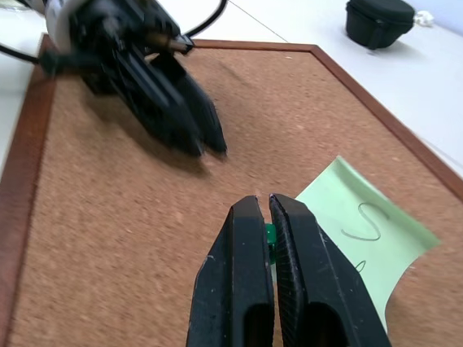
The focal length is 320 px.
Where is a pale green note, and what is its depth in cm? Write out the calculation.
Pixel: (381, 239)
Edges: (311, 183), (401, 274)
Size in pixels = sqrt((401 - 311)**2 + (274 - 183)**2) = 128 px
True size ~ 6.7 cm
Depth = focal length * true size / size in pixels = 320 * 6.7 / 128 = 16.8 cm
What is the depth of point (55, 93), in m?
0.228
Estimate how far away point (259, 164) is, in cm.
20.7
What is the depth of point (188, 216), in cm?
16.8
